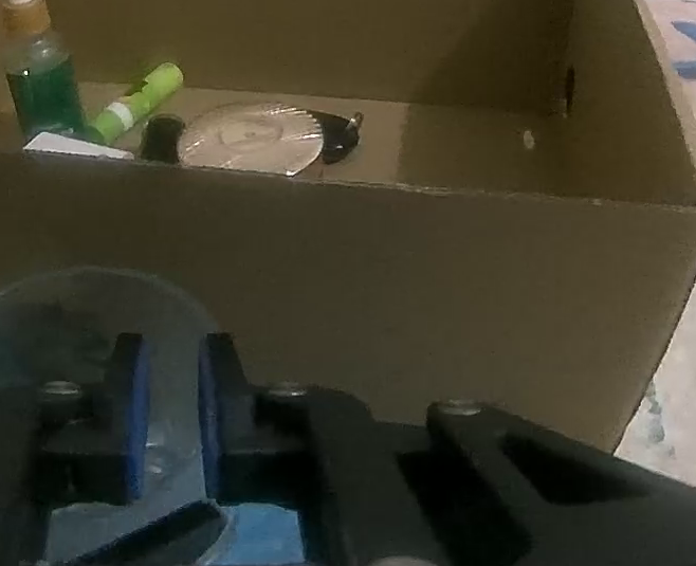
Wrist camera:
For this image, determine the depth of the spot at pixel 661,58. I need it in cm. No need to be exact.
20 centimeters
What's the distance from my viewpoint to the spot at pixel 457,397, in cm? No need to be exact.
21 centimeters
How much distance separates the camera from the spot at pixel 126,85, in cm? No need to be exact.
40 centimeters
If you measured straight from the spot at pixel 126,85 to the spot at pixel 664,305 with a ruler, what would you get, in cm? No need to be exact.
32 centimeters
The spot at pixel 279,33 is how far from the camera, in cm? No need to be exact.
37 centimeters
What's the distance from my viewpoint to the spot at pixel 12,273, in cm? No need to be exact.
20 centimeters
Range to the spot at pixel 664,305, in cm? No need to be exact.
17 centimeters
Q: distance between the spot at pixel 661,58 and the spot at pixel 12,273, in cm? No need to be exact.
19 centimeters
